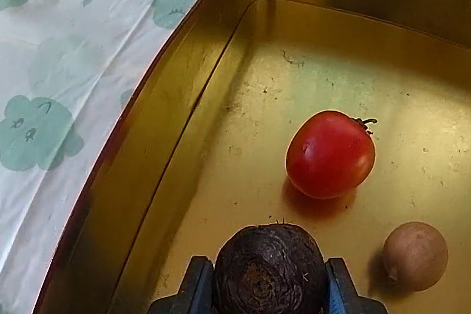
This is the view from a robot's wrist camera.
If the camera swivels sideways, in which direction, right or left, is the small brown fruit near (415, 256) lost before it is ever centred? Left
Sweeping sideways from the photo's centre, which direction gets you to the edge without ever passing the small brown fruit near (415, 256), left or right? Left
